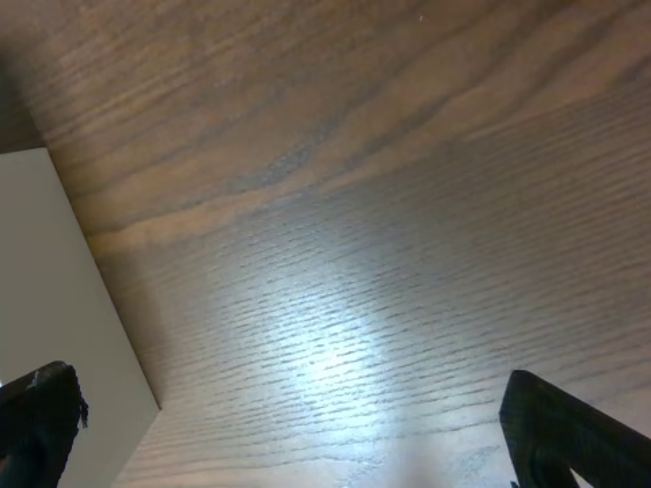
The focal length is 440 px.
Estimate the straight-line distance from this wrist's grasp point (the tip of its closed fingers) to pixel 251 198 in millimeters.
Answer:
161

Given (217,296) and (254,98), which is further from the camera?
(217,296)

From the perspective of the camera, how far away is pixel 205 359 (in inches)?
10.91

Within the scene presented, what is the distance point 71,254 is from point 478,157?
228 millimetres

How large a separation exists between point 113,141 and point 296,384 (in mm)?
182

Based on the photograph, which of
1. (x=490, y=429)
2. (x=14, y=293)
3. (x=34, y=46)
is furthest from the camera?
(x=490, y=429)

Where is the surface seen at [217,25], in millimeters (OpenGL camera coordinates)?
(-54, 109, -214)

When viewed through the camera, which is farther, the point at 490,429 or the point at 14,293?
the point at 490,429

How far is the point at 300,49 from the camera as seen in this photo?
214 millimetres

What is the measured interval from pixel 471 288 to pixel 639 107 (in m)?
0.111

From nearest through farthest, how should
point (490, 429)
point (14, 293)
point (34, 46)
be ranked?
point (14, 293) < point (34, 46) < point (490, 429)

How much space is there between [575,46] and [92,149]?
249 mm

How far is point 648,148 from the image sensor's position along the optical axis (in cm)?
21.5

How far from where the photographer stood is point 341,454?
29.0 centimetres

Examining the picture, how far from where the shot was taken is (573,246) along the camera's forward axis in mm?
232

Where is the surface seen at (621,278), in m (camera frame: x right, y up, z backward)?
(0.149, -0.017, -0.235)

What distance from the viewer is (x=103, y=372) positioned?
0.248 meters

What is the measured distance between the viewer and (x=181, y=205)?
0.246 m

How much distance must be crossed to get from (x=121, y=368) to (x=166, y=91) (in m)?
0.168

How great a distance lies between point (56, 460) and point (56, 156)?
0.215 m

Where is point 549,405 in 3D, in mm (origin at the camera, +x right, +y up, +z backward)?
(39, -29, -81)

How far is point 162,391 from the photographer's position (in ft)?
0.949

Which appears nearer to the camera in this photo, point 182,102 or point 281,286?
point 182,102

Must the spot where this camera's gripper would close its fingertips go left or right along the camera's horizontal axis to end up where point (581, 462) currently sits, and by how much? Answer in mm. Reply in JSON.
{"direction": "right", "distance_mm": 49}

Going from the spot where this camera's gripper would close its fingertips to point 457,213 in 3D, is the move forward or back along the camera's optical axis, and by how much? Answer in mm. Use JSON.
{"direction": "forward", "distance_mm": 138}

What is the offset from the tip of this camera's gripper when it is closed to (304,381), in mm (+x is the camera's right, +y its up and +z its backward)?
(-5, -51, -180)

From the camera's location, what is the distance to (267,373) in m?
0.275
